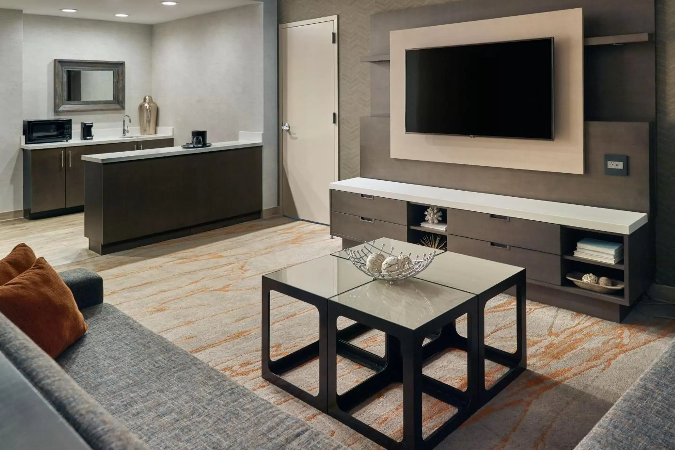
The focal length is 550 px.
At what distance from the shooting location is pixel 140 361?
184 cm

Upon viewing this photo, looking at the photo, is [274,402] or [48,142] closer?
[274,402]

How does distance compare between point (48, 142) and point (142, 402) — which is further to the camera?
point (48, 142)

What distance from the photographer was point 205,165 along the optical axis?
17.3ft

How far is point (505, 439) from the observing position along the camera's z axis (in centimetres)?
209

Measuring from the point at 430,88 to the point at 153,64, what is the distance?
447 centimetres

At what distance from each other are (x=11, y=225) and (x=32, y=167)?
63 centimetres

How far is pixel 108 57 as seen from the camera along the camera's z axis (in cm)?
684

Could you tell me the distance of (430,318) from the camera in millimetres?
2020

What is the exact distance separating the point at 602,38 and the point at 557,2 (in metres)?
0.46

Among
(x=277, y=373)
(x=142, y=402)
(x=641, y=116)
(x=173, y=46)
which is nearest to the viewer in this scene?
(x=142, y=402)

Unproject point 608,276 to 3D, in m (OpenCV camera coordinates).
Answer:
(1.62, 0.31, 3.33)

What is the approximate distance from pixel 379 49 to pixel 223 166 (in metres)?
1.90

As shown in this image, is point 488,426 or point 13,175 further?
point 13,175

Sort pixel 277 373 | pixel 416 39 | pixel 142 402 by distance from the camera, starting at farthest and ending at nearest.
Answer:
pixel 416 39, pixel 277 373, pixel 142 402

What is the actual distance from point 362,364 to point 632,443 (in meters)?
1.48

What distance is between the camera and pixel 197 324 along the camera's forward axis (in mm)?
3159

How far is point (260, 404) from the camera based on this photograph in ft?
5.28

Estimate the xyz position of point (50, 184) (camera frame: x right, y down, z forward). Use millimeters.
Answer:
(-3103, -433, 5961)

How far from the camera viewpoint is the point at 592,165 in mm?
3482

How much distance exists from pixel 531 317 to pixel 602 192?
920 millimetres

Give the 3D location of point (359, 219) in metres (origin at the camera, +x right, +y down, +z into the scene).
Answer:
(0.17, -0.04, 4.43)

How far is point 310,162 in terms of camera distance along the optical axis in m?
5.62
